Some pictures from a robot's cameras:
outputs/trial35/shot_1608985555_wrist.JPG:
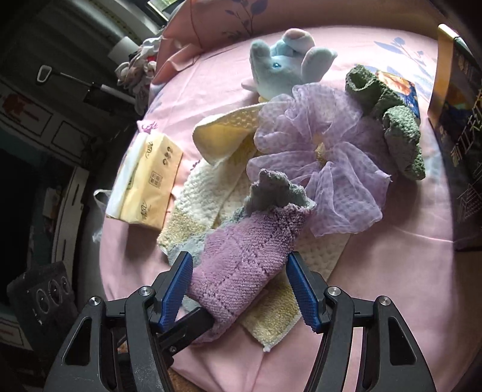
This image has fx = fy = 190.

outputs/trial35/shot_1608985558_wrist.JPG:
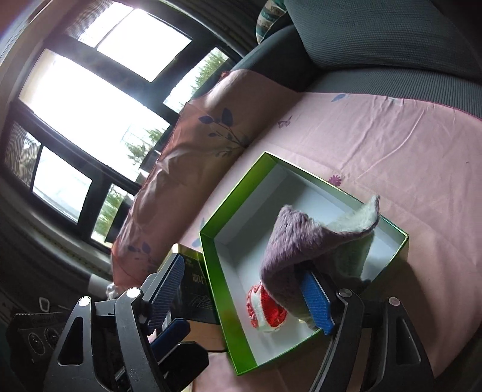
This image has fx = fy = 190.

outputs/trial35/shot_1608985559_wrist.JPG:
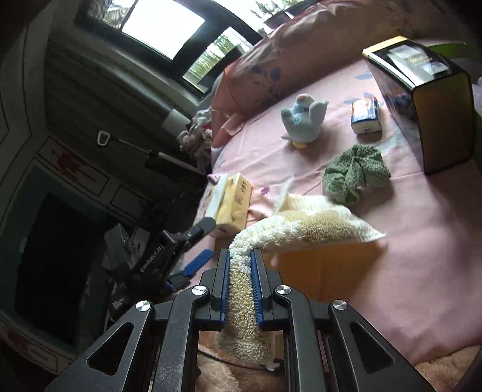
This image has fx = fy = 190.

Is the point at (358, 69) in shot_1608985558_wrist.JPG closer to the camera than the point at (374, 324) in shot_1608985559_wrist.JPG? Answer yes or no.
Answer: No.
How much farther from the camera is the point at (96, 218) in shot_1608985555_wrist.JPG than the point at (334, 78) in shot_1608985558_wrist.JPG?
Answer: 920 millimeters.
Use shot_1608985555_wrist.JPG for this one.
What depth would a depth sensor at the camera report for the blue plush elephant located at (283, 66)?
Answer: About 144 millimeters.
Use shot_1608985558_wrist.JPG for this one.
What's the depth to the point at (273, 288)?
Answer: About 118 millimeters.
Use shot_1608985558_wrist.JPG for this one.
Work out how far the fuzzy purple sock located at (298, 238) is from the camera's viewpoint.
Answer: About 94 millimeters.
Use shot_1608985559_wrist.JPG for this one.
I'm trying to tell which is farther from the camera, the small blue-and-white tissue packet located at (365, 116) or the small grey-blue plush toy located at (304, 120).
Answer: The small grey-blue plush toy.
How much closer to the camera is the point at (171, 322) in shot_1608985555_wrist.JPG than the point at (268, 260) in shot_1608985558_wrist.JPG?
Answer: 37 millimeters.
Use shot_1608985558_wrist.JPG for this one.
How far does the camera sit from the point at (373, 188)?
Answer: About 206 millimeters.
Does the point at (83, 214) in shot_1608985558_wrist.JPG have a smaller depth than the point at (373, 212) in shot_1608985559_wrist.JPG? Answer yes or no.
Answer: No.
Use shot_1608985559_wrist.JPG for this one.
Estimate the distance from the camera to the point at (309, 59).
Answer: About 417 millimeters.
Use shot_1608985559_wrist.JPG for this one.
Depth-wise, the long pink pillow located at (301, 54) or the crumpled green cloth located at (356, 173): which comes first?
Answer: The crumpled green cloth.
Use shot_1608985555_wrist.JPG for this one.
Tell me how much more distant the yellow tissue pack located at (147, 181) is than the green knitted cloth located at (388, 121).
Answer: About 121 millimeters.
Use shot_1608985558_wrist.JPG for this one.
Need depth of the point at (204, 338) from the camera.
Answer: About 192 millimeters.
